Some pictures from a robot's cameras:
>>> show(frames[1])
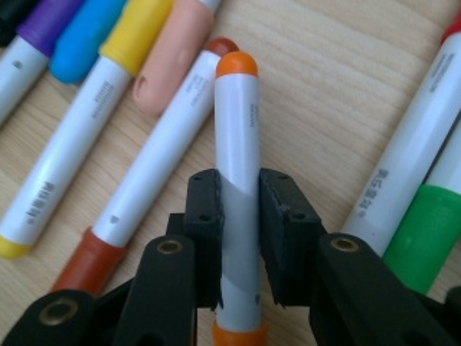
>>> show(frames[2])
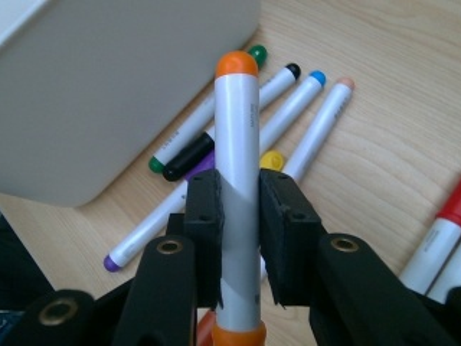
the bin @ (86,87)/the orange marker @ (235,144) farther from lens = bin
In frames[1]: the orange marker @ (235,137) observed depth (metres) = 0.088
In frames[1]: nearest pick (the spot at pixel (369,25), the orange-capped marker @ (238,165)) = orange-capped marker @ (238,165)
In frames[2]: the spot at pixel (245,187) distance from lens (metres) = 0.094
